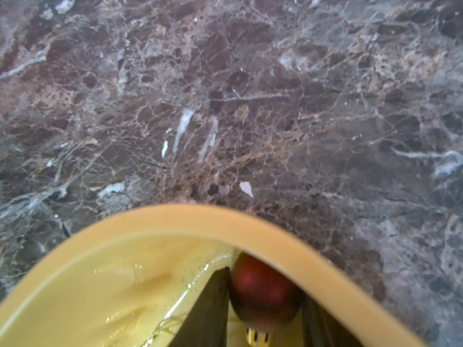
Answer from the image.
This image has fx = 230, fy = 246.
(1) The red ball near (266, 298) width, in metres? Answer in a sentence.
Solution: The real width of the red ball near (266, 298) is roughly 0.025 m.
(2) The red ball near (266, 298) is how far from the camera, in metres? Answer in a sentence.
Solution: Relative to the camera, the red ball near (266, 298) sits at a depth of 0.078 m.
